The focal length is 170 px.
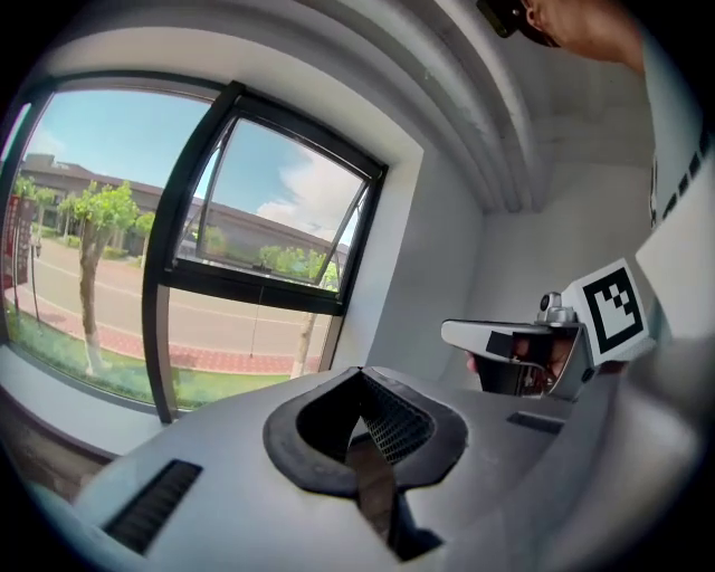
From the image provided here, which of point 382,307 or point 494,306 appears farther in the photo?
point 494,306

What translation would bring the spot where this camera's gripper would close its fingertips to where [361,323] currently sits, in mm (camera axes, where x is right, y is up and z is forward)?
(1, -126, 696)

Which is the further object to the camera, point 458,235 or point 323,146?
point 458,235

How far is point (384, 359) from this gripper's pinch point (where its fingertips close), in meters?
0.762

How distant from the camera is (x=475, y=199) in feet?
3.795

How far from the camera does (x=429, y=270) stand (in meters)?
0.872

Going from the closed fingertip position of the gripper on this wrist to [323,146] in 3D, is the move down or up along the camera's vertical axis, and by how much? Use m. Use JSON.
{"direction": "up", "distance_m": 0.753}

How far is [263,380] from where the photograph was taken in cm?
88.6

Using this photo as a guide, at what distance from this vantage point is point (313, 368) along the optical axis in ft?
3.480

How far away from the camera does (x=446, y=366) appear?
1.335 meters

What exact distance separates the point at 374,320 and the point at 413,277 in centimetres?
28.2

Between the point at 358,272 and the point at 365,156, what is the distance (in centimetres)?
66.8

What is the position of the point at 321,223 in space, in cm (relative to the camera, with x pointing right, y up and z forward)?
(-23.4, 38.3, 98.3)

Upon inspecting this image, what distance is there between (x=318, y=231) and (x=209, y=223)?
623 mm

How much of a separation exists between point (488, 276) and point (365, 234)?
44.81 inches

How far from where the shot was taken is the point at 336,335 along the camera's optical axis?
94.0cm

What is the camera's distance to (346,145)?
2.454 ft

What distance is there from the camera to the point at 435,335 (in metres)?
1.062

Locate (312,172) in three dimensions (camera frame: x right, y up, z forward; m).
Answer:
(-0.265, 0.642, 0.828)

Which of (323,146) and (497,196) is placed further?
(497,196)

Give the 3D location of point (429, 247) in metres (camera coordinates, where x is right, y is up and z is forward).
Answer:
(0.368, 0.206, 0.839)

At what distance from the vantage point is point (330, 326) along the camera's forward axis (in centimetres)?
99.8

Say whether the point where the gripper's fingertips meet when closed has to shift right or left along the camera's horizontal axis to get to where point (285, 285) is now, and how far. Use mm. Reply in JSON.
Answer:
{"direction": "left", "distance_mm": 357}

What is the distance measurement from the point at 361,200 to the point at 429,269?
22.87 inches

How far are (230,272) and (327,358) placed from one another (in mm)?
701
